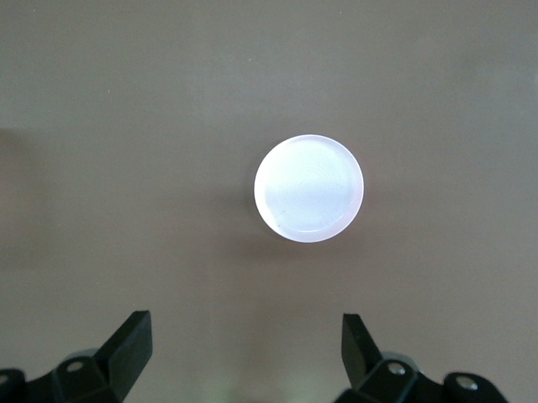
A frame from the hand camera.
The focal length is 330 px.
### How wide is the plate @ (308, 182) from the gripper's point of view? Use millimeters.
Roughly 185mm.

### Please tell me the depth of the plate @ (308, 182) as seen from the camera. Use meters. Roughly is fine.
Roughly 0.56m.

